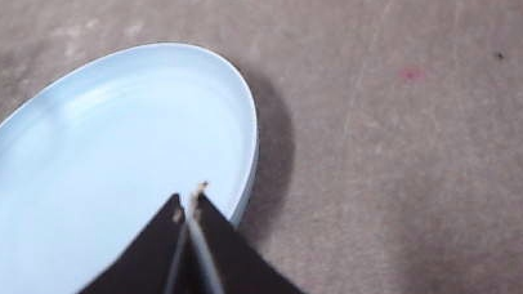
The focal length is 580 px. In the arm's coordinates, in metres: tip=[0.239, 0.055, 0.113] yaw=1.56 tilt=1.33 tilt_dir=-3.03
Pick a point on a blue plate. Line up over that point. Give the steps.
Blue plate: pixel (63, 190)
Spot straight below the gripper: below the picture
Error right in the picture: about -0.124 m
Error up in the picture: about 0.142 m
Picture right, in the arm's axes = (cos(yaw), sin(yaw)) = (cos(1.56), sin(1.56)) = (0.011, 1.000)
Picture up, in the arm's axes = (-sin(yaw), cos(yaw)) = (-1.000, 0.011)
Move = error right * picture right + error up * picture up = -0.124 * (0.011, 1.000) + 0.142 * (-1.000, 0.011) = (-0.143, -0.122) m
New position = tip + move = (0.239, 0.055) + (-0.143, -0.122) = (0.096, -0.067) m
Distance to move = sqrt((-0.143)^2 + (-0.122)^2) = 0.188 m
Lined up to begin with (within 0.02 m)? 0.188 >= 0.02, so no
